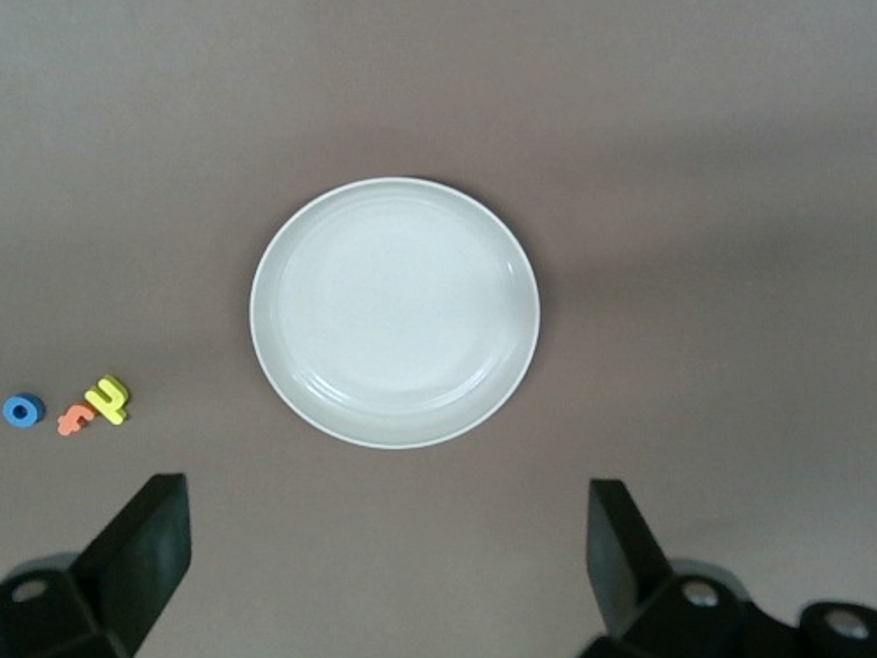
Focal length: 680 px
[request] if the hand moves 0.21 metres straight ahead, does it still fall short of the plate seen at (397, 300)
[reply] yep
